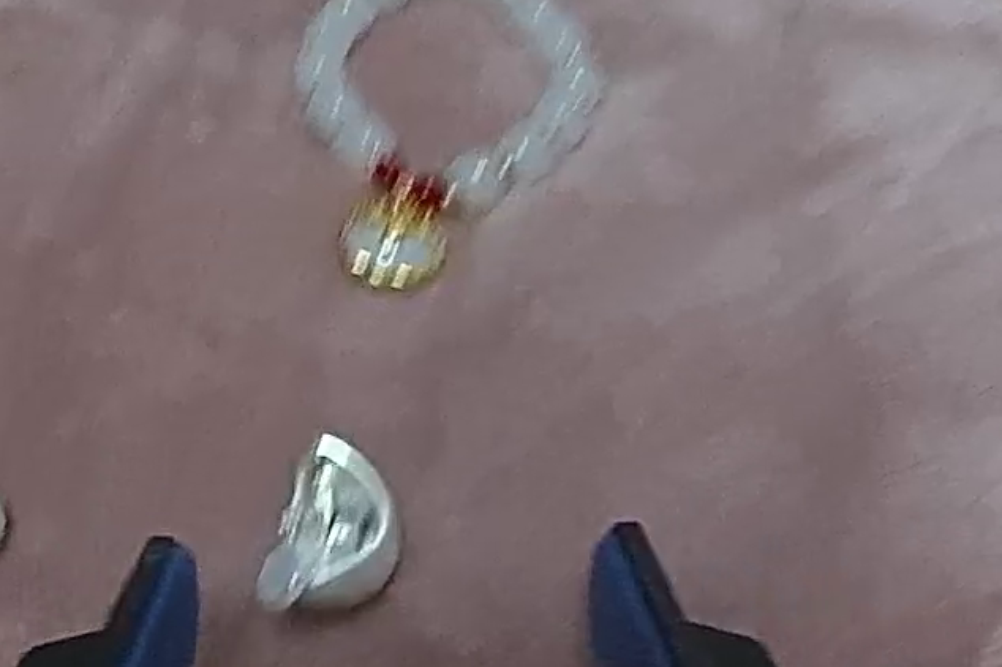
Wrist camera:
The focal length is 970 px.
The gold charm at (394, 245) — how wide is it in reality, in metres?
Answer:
About 0.019 metres
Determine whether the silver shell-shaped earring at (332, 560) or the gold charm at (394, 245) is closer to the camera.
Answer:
The silver shell-shaped earring
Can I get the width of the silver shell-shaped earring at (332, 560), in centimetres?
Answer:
About 1.9 centimetres
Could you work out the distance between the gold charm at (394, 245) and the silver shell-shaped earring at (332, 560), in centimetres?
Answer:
About 5.6 centimetres
